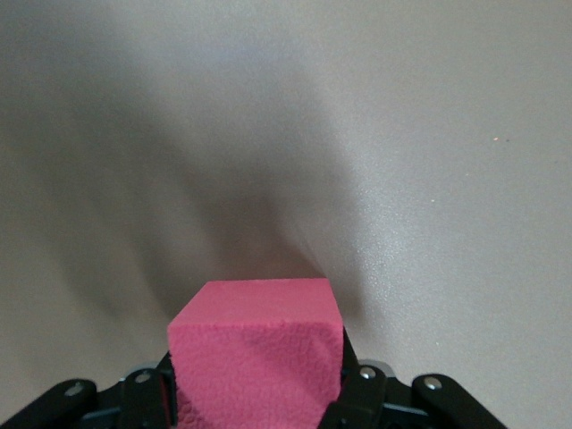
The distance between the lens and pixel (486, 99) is 6.4 in.
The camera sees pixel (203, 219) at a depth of 6.7 in.
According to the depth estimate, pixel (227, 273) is 6.8 in from the camera.
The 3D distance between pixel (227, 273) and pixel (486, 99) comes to 5.9 in.
